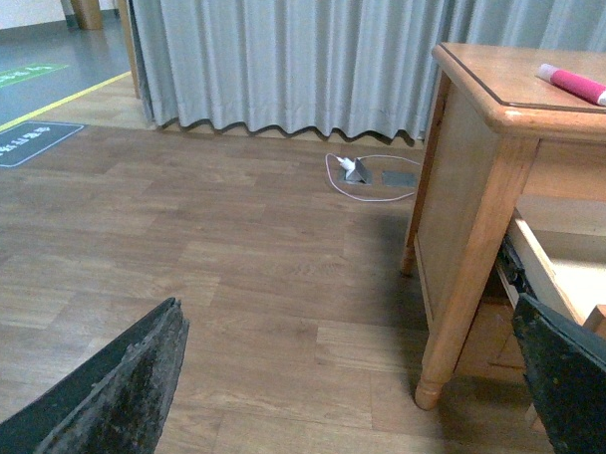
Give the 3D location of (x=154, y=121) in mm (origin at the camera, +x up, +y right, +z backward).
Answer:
(462, -652, -1756)

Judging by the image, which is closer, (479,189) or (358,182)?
(479,189)

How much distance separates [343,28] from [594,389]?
160.8cm

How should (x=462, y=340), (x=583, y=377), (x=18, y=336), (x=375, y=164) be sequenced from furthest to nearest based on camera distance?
(x=375, y=164) > (x=18, y=336) > (x=462, y=340) > (x=583, y=377)

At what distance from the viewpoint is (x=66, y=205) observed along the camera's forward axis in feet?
3.881

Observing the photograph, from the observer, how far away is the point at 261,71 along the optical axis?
160.4 centimetres

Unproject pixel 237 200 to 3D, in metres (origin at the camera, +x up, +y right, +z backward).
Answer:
(0.083, -0.205, -1.257)

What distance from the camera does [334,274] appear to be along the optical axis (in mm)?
979

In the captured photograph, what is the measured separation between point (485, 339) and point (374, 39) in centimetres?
128.9

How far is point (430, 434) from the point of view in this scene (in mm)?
630

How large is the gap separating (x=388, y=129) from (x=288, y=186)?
1.992 feet

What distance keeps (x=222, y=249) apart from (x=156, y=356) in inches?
38.51

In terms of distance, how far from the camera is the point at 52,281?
0.919m

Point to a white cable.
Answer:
(347, 164)

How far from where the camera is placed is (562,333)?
0.082 metres

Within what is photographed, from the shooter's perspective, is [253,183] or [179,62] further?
[179,62]

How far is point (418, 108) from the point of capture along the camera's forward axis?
5.357ft

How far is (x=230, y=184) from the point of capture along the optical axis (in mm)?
1345
